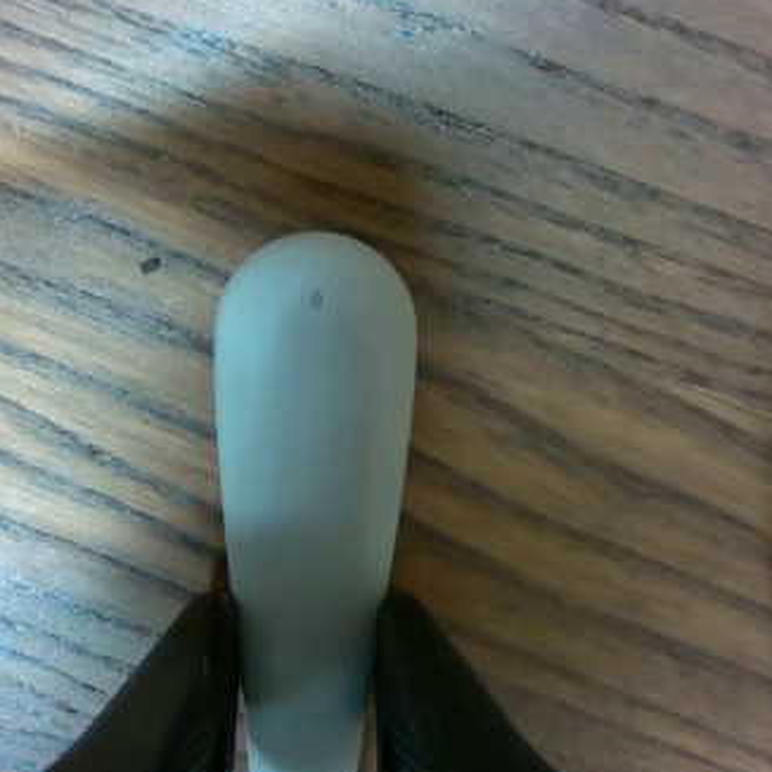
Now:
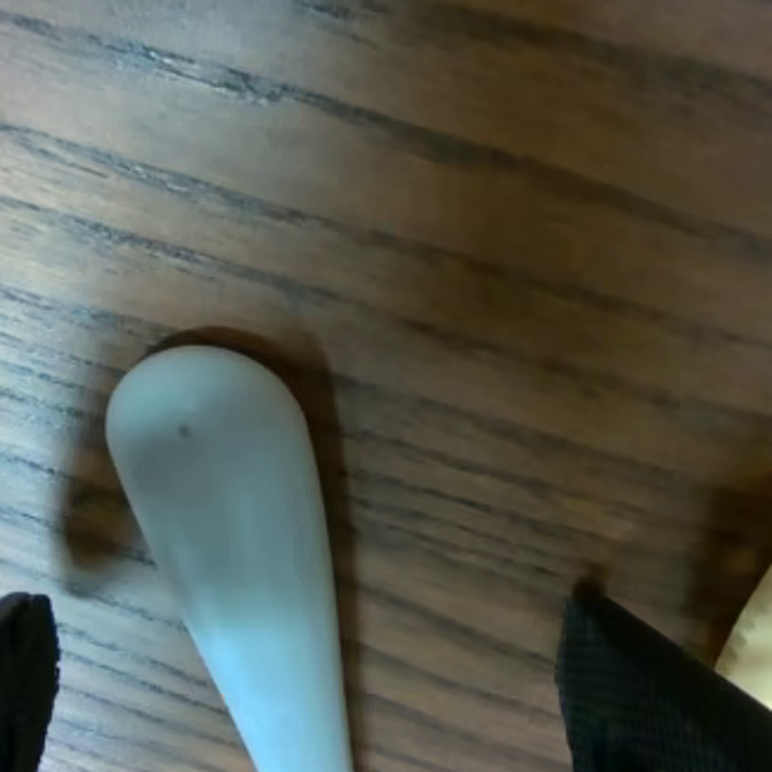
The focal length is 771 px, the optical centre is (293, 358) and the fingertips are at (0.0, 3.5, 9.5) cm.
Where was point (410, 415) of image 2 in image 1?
[510, 159]
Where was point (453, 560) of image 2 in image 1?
[546, 341]
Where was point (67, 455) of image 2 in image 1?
[147, 211]
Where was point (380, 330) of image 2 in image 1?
[487, 58]
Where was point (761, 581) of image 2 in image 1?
out of view
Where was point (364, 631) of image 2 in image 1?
[447, 445]
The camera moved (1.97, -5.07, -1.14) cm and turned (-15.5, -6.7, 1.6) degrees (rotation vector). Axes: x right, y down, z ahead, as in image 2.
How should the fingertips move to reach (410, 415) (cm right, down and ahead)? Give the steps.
Same point in image 1: (510, 159)
Lens distortion: small
With the camera's turn undone = (510, 159) rotated by (15.5, 6.7, -1.6) degrees = (635, -111)
Disparity in y = -111 - 415 = -526 px
Pixels from centre = -111 - 358 = -469 px
Depth = (focal length * move down - pixels from centre * move ahead) / disparity = (771 * (-5.07) - (-469) * (-1.14)) / (-526) = (-3908.97 - 534.66) / (-526) = -4443.63 / (-526) = 8.4 cm
Right of the camera = (x - centre x) * depth / focal length = (410 - 293) * 8.4 / 771 = 1.3 cm
Down from the camera = (y - centre y) * depth / focal length = (415 - 358) * 8.4 / 771 = 0.6 cm
From the fingertips = (right, down, depth) - fingertips = (1.3, 0.6, 8.4) - (0.0, 3.5, 9.5) = (1.3, -2.9, -1.1) cm
Between the fingers? no
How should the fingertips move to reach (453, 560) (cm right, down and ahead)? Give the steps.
Same point in image 1: (546, 341)
Lens distortion: small
With the camera's turn undone = (546, 341) rotated by (15.5, 6.7, -1.6) degrees = (662, 110)
Disparity in y = 110 - 560 = -450 px
Pixels from centre = 110 - 358 = -248 px
Depth = (focal length * move down - pixels from centre * move ahead) / disparity = (771 * (-5.07) - (-248) * (-1.14)) / (-450) = (-3908.97 - 282.72) / (-450) = -4191.69 / (-450) = 9.3 cm
Right of the camera = (x - centre x) * depth / focal length = (453 - 293) * 9.3 / 771 = 1.9 cm
Down from the camera = (y - centre y) * depth / focal length = (560 - 358) * 9.3 / 771 = 2.4 cm
From the fingertips = (right, down, depth) - fingertips = (1.9, 2.4, 9.3) - (0.0, 3.5, 9.5) = (1.9, -1.1, -0.2) cm
Between the fingers? maybe
